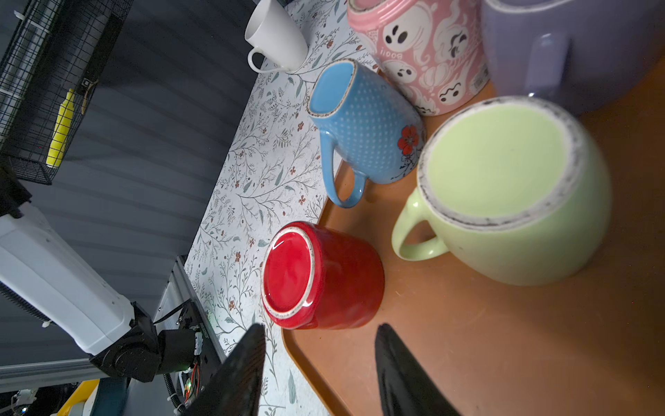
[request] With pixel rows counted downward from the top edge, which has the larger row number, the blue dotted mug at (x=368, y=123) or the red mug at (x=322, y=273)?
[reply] the red mug
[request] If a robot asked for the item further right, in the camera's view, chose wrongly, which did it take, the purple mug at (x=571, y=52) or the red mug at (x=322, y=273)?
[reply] the red mug
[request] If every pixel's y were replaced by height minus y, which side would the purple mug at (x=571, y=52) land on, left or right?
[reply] right
